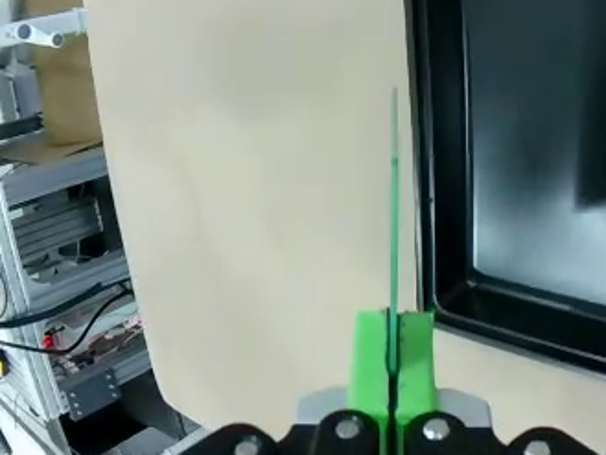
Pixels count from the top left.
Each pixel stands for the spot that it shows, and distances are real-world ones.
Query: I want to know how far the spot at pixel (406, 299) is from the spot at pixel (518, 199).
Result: ~97 millimetres
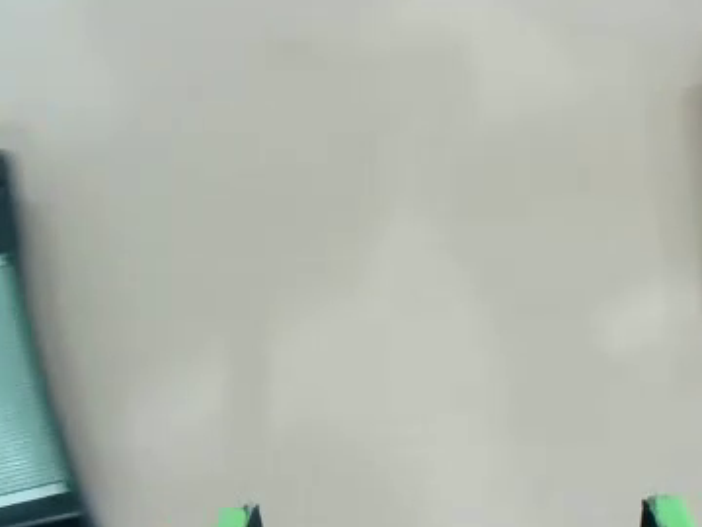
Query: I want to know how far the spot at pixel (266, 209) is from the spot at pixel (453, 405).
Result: ~144 millimetres
